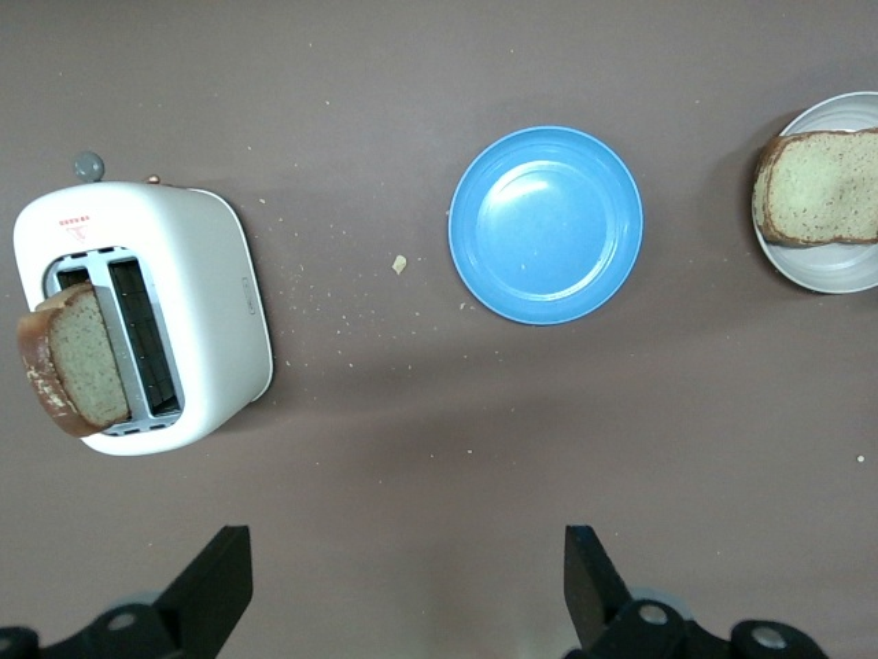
finger alignment to the bread slice near (65, 349) (centimetres): left 25.8 and up 3.4
left-right and up-down from the tool axis to the toaster near (162, 254) (centimetres): left 20.8 and up 10.3
the blue plate near (546, 212) distance (gripper tips) (centimetres): 44.9
the toaster near (162, 254) observed depth (centimetres): 41.0
gripper approach distance the bread slice near (65, 349) (centimetres): 21.2
